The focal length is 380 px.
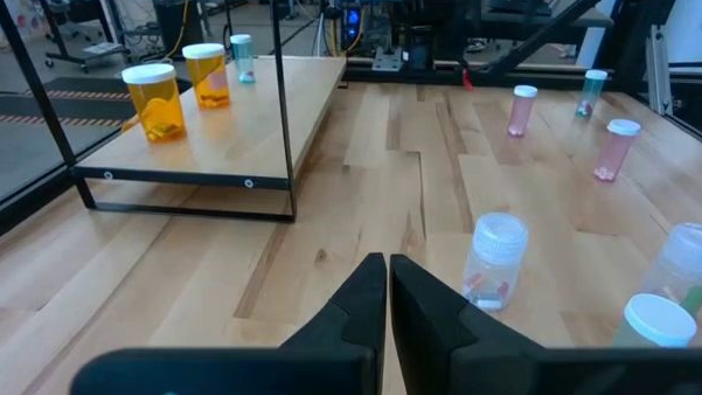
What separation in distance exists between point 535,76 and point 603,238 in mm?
427

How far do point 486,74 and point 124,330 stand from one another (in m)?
0.63

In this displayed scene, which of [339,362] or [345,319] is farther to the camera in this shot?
[345,319]

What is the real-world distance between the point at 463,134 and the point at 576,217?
16.2 cm

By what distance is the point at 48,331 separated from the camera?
232 mm

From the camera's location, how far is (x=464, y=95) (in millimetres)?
539

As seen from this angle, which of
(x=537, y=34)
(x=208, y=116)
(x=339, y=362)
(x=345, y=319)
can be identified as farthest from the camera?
(x=537, y=34)

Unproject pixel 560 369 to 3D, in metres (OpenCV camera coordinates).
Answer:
(0.019, 0.016, 0.034)

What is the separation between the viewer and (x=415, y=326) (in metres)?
0.07

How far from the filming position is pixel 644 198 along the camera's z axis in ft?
1.11

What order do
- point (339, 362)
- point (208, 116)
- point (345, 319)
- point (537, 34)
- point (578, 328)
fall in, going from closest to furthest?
1. point (339, 362)
2. point (345, 319)
3. point (578, 328)
4. point (208, 116)
5. point (537, 34)

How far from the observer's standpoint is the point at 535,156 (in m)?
0.39

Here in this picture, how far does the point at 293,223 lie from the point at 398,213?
0.09 m

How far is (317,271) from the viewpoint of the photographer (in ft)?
0.88

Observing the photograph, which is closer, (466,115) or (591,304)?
(591,304)

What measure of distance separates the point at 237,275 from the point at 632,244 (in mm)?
300

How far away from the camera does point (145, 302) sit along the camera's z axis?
0.817ft

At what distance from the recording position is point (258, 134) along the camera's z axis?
378mm

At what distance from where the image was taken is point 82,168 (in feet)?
1.07

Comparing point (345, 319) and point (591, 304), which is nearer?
point (345, 319)

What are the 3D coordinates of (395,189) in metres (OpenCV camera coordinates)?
(0.040, -0.007, 0.346)

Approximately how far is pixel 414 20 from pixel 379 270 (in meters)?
0.66

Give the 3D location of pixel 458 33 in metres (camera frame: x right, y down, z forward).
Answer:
(0.190, -0.290, 0.668)
